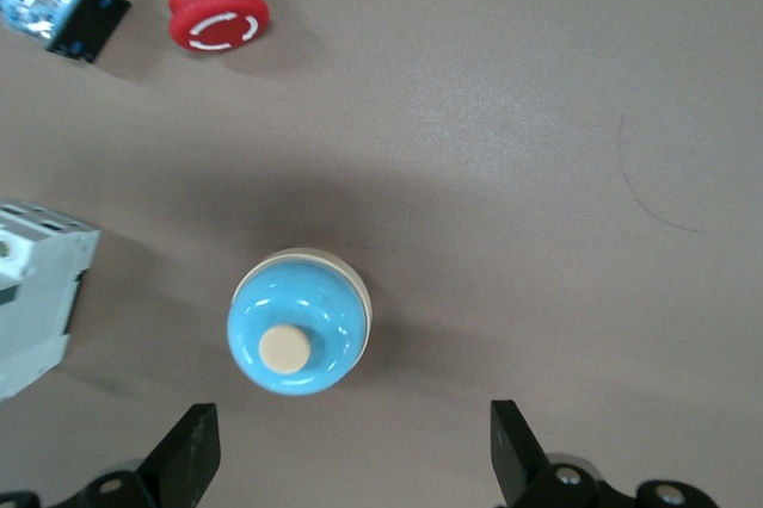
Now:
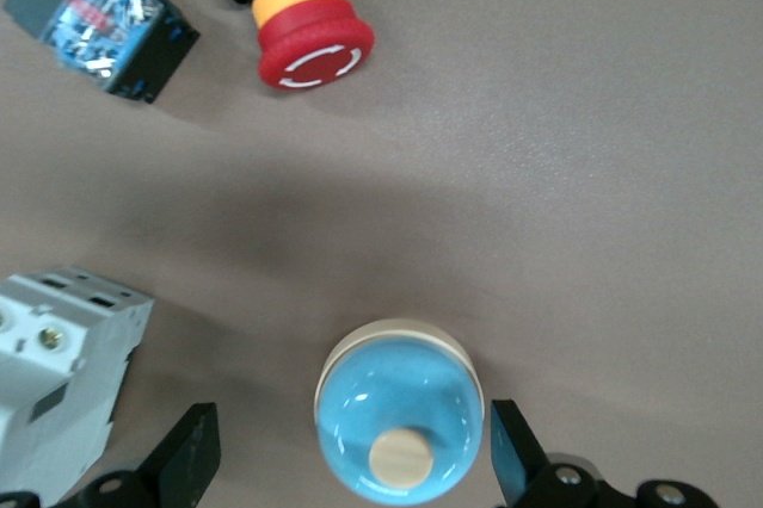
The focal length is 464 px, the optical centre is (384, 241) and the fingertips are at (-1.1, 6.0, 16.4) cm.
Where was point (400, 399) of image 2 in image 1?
[290, 304]
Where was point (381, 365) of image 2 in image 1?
[281, 279]
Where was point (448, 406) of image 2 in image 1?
[329, 313]
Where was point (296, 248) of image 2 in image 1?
[218, 188]
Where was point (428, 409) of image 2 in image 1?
[312, 314]
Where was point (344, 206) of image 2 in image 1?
[255, 152]
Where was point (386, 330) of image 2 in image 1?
[292, 255]
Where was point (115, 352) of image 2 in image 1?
[64, 270]
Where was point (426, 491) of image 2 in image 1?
[307, 380]
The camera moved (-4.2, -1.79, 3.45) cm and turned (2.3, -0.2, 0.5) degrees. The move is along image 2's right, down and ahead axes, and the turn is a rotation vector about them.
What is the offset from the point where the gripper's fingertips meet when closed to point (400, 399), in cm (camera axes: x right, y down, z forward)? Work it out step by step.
Match in image 1: (290, 304)
Lens distortion: small
Without the rotation = (290, 304) rotated by (-2.3, 0.2, -0.5) degrees = (292, 324)
Shift in x = 292 − 400 = -108 px
Pixels from centre = 292 − 384 = -92 px
Depth = (focal length × move right − pixels from centre × move ahead) ÷ shift = (464 × (-4.2) − (-92) × 3.45) ÷ (-108) = (-1948.8 − (-317.4)) ÷ (-108) = -1631.4 ÷ (-108) = 15.1 cm
Right of the camera = (x − centre x) × depth ÷ focal length = (400 − 384) × 15.1 ÷ 464 = 0.5 cm
Down from the camera = (y − centre y) × depth ÷ focal length = (399 − 241) × 15.1 ÷ 464 = 5.1 cm
Offset = (right, down, depth) − fingertips = (0.5, 5.1, 15.1) − (-1.1, 6.0, 16.4) = (1.6, -0.9, -1.3) cm
Would closing now pinch that exact spot? yes
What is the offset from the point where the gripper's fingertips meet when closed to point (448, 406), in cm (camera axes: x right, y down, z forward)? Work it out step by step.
Match in image 1: (329, 313)
Lens distortion: small
Without the rotation = (329, 313) rotated by (-2.3, 0.2, -0.5) degrees = (331, 333)
Shift in x = 331 − 448 = -117 px
Pixels from centre = 331 − 384 = -53 px
Depth = (focal length × move right − pixels from centre × move ahead) ÷ shift = (464 × (-4.2) − (-53) × 3.45) ÷ (-117) = (-1948.8 − (-182.85)) ÷ (-117) = -1765.95 ÷ (-117) = 15.1 cm
Right of the camera = (x − centre x) × depth ÷ focal length = (448 − 384) × 15.1 ÷ 464 = 2.1 cm
Down from the camera = (y − centre y) × depth ÷ focal length = (406 − 241) × 15.1 ÷ 464 = 5.4 cm
Offset = (right, down, depth) − fingertips = (2.1, 5.4, 15.1) − (-1.1, 6.0, 16.4) = (3.2, -0.6, -1.3) cm
Would closing now pinch that exact spot? maybe
